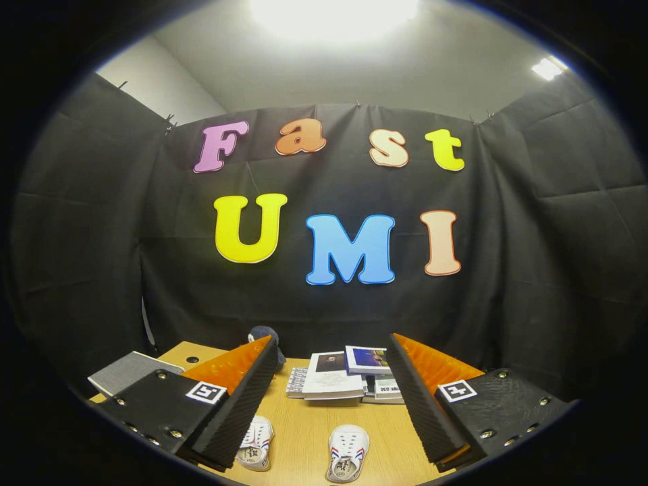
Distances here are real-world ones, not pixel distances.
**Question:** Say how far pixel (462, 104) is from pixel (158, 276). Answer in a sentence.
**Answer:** They're about 2790 mm apart.

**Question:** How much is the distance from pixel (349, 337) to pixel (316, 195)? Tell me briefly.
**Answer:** ~666 mm

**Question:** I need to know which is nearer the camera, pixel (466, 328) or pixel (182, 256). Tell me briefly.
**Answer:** Looks like pixel (466, 328).

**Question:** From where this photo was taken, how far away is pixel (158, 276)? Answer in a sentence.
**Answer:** Pixel (158, 276) sits about 914 mm away.

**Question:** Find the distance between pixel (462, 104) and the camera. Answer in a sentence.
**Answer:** Pixel (462, 104) sits about 1366 mm away.

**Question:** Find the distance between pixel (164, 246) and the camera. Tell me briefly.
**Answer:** Close to 924 mm.

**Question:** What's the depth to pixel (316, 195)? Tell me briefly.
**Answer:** 872 mm from the camera.

